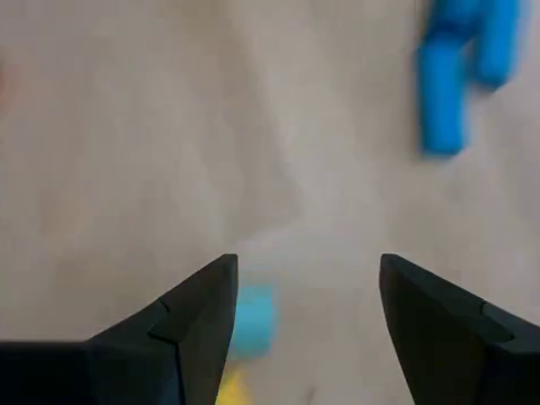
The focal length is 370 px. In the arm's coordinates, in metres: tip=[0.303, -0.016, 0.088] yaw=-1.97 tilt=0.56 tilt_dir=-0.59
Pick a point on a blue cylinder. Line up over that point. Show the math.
Blue cylinder: pixel (441, 62)
Going straight down, the gripper lands at: (273, 270)
Offset right in the picture ≈ 0.109 m
Offset up in the picture ≈ 0.134 m
Picture right, in the arm's axes = (cos(yaw), sin(yaw)) = (cos(-1.97), sin(-1.97)) = (-0.389, -0.921)
Picture up, in the arm's axes = (-sin(yaw), cos(yaw)) = (0.921, -0.389)
Move = offset right × picture right + offset up × picture up = 0.109 × (-0.389, -0.921) + 0.134 × (0.921, -0.389) = (0.081, -0.153) m
Target = tip + move = (0.303, -0.016) + (0.081, -0.153) = (0.384, -0.169) m
Distance to move = √(0.081² + (-0.153)²) = 0.173 m
Already lined up (within 0.02 m)? 0.173 ≥ 0.02, so no
